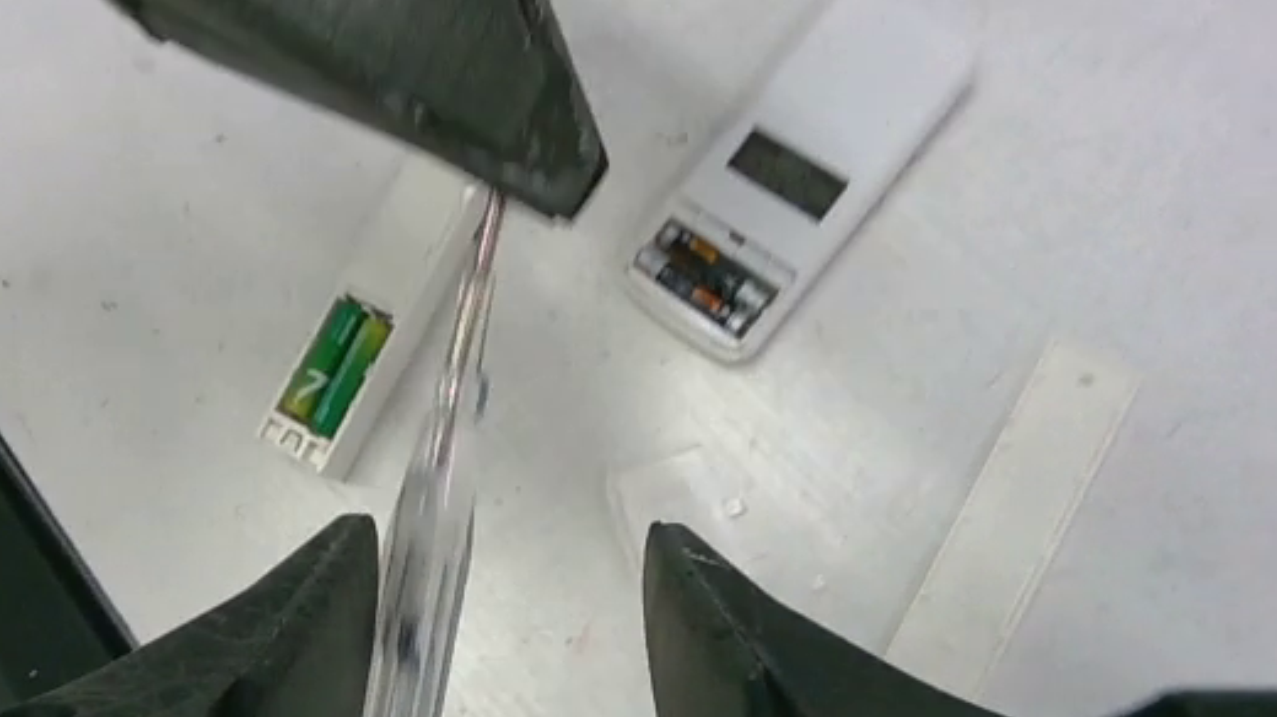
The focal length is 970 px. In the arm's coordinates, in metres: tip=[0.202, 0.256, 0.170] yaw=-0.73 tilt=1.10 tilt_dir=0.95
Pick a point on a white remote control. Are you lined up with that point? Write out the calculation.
White remote control: pixel (782, 192)
Going straight down, the gripper lands at: (632, 595)
Error right in the picture ≈ 0.054 m
Error up in the picture ≈ 0.126 m
Picture right, in the arm's axes = (cos(yaw), sin(yaw)) = (cos(-0.73), sin(-0.73)) = (0.745, -0.667)
Picture up, in the arm's axes = (-sin(yaw), cos(yaw)) = (0.667, 0.745)
Move = error right × picture right + error up × picture up = 0.054 × (0.745, -0.667) + 0.126 × (0.667, 0.745) = (0.124, 0.058) m
Target = tip + move = (0.202, 0.256) + (0.124, 0.058) = (0.326, 0.314) m
Distance to move = √(0.124² + 0.058²) = 0.137 m
Lined up (within 0.02 m)? 0.137 ≥ 0.02, so no
